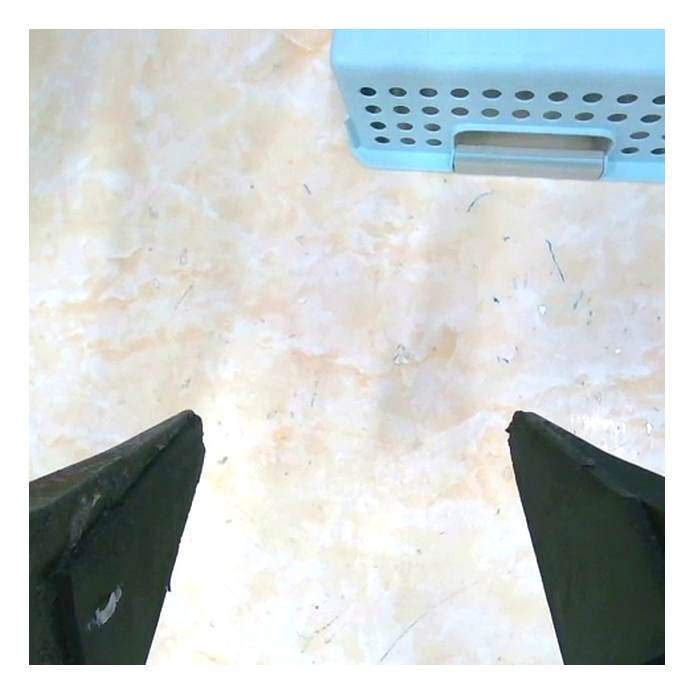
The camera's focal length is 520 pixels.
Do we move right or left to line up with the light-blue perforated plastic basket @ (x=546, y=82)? Right.
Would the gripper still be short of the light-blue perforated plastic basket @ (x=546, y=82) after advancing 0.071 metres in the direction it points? Yes.
